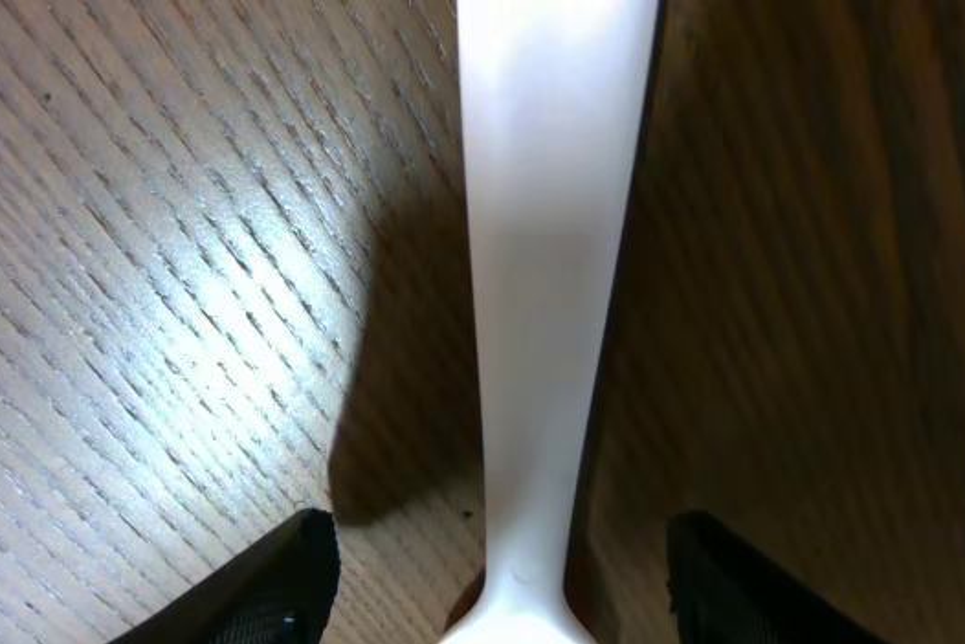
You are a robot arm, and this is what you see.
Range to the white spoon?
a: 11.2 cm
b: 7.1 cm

b

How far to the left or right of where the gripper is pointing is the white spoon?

0.8 cm to the right.

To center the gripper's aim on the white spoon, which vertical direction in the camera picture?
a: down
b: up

b

